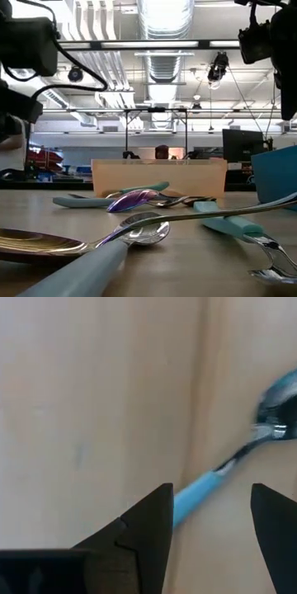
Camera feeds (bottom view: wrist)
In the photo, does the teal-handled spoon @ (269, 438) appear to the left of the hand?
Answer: No
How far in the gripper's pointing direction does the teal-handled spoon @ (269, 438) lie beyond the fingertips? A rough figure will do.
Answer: 3 cm
